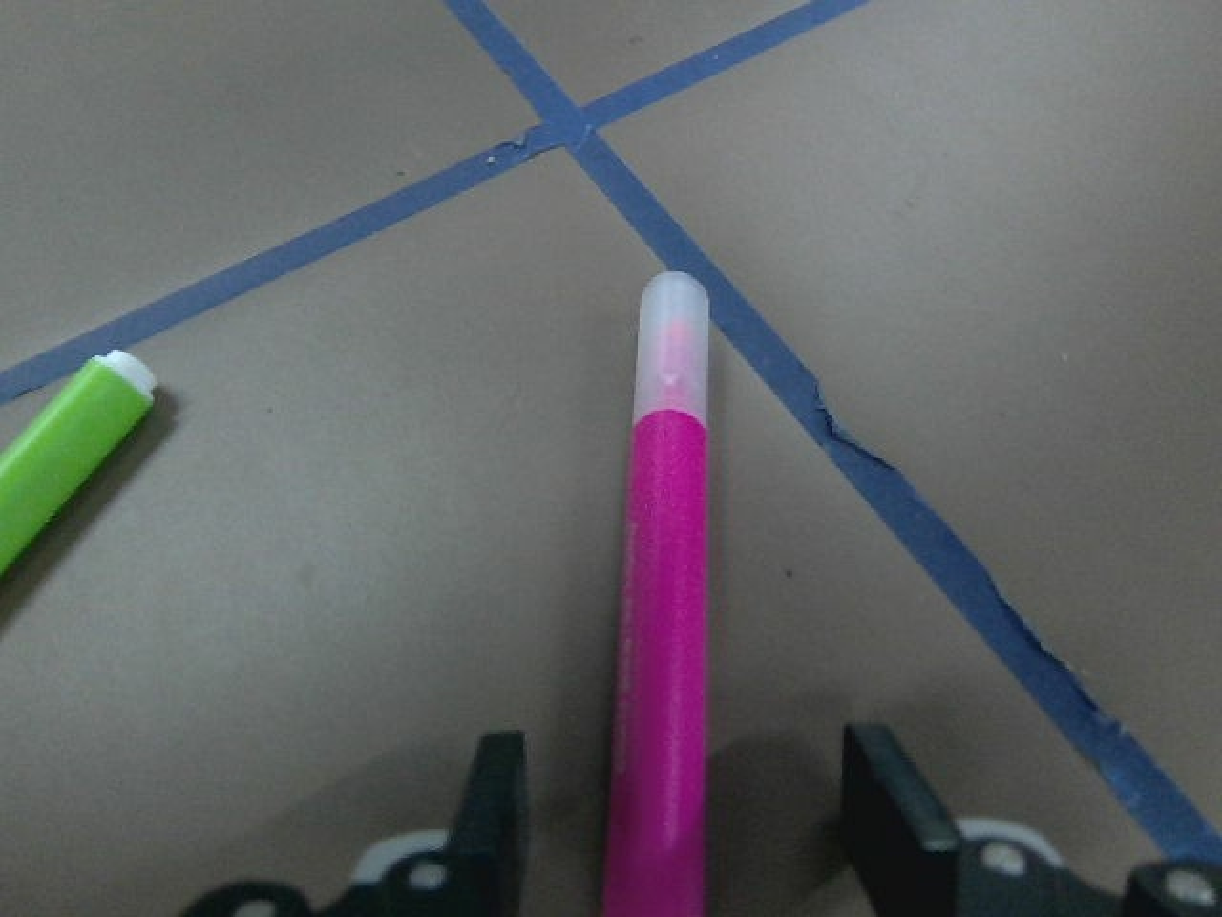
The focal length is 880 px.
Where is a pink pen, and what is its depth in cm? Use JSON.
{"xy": [655, 822], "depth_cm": 14.2}
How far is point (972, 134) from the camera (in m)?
0.225
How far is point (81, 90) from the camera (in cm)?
26.2
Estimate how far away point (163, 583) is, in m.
0.180
